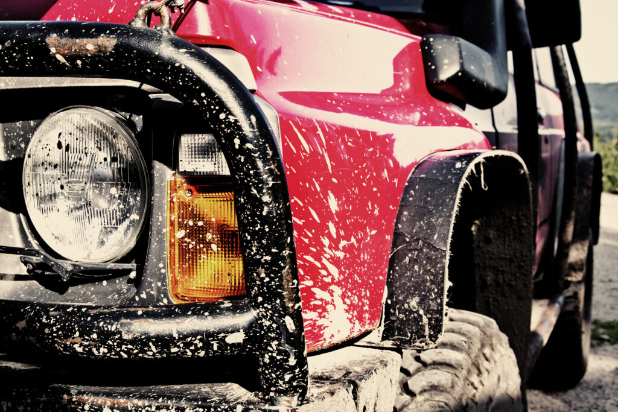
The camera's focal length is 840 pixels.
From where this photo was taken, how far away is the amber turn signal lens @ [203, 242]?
Roughly 98.7 cm.
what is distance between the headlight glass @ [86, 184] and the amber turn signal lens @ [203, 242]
approx 16.2 cm
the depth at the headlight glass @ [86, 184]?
Estimated at 101.3 cm.
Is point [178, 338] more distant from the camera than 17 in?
Yes.
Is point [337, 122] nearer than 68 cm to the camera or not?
No.
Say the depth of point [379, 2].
Point [379, 2] sits about 142.8 cm away.
